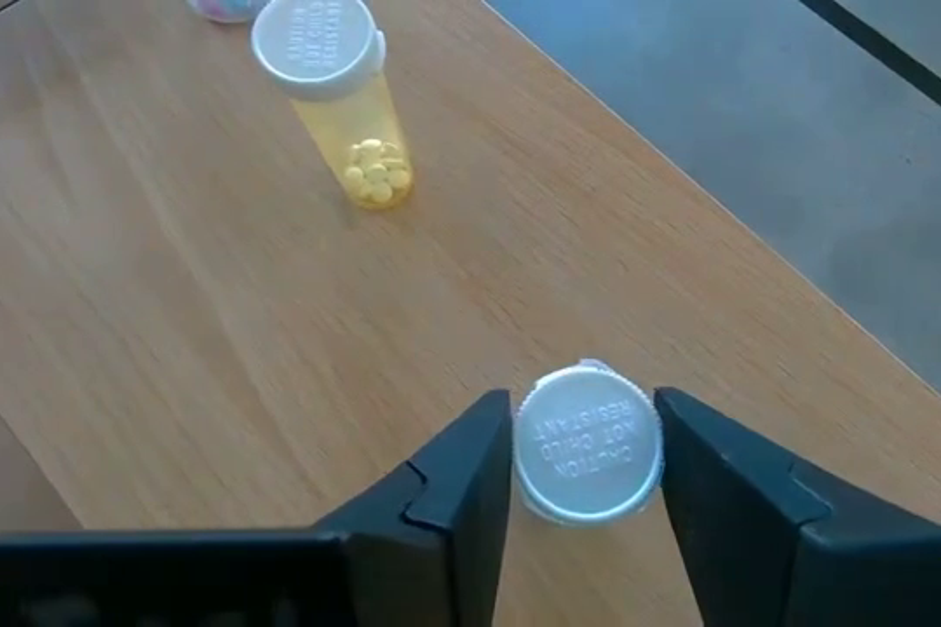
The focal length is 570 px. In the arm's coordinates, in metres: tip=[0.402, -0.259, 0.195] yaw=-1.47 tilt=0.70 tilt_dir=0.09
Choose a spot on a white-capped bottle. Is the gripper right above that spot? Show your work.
White-capped bottle: pixel (588, 446)
Spot straight below the gripper: (591, 410)
Gap right in the image ≈ -0.002 m
Gap up in the image ≈ -0.009 m
Image right, in the arm's axes = (cos(yaw), sin(yaw)) = (cos(-1.47), sin(-1.47)) = (0.101, -0.995)
Image up, in the arm's axes = (-sin(yaw), cos(yaw)) = (0.995, 0.101)
Move = gap right × image right + gap up × image up = -0.002 × (0.101, -0.995) + (-0.009) × (0.995, 0.101) = (-0.009, 0.001) m
Target = tip + move = (0.402, -0.259) + (-0.009, 0.001) = (0.393, -0.258) m
Distance to move = √((-0.009)² + 0.001²) = 0.009 m
Lined up (within 0.02 m)? 0.009 < 0.02, so yes
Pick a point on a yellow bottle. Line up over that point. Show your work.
Yellow bottle: pixel (356, 122)
Spot straight below the gripper: (591, 410)
Gap right in the image ≈ -0.057 m
Gap up in the image ≈ 0.075 m
Image right, in the arm's axes = (cos(yaw), sin(yaw)) = (cos(-1.47), sin(-1.47)) = (0.101, -0.995)
Image up, in the arm's axes = (-sin(yaw), cos(yaw)) = (0.995, 0.101)
Move = gap right × image right + gap up × image up = -0.057 × (0.101, -0.995) + 0.075 × (0.995, 0.101) = (0.069, 0.064) m
Target = tip + move = (0.402, -0.259) + (0.069, 0.064) = (0.471, -0.195) m
Distance to move = √(0.069² + 0.064²) = 0.094 m
Lined up to begin with (within 0.02 m)? 0.094 ≥ 0.02, so no
